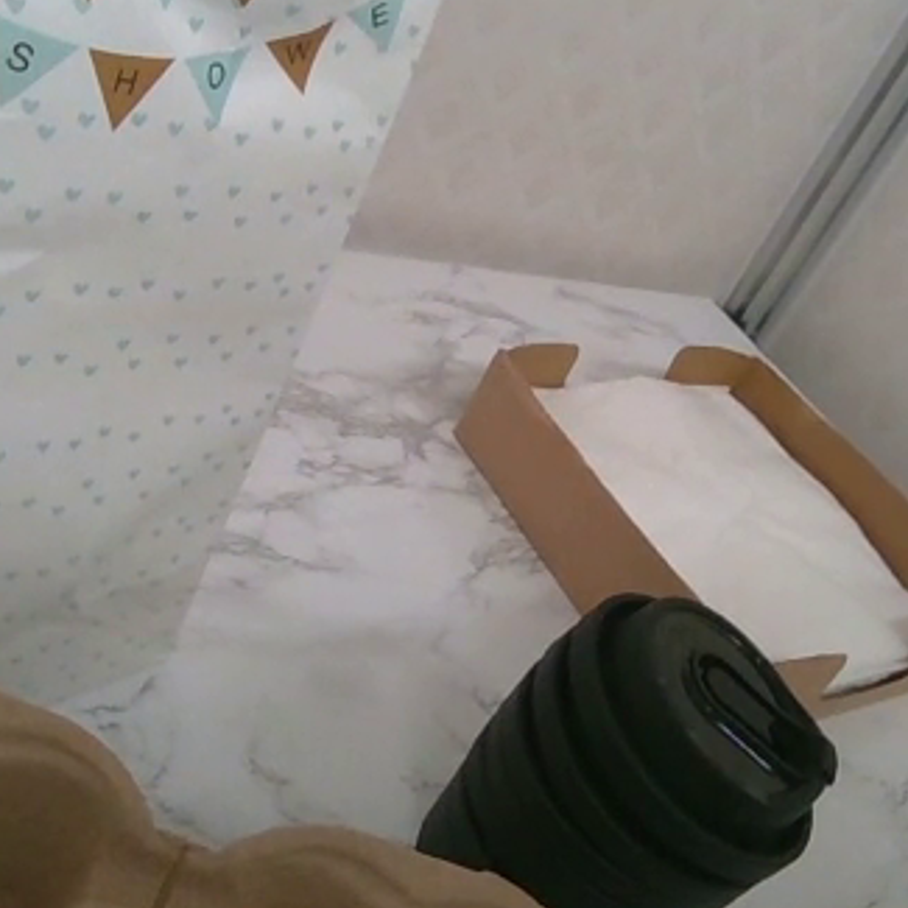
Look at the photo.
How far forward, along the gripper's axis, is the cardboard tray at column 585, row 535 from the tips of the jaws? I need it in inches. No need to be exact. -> approx. 13 inches
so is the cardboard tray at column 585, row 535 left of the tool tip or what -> no
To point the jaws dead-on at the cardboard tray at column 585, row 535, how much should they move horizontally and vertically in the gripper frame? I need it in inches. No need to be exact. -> 2 inches right / 8 inches down
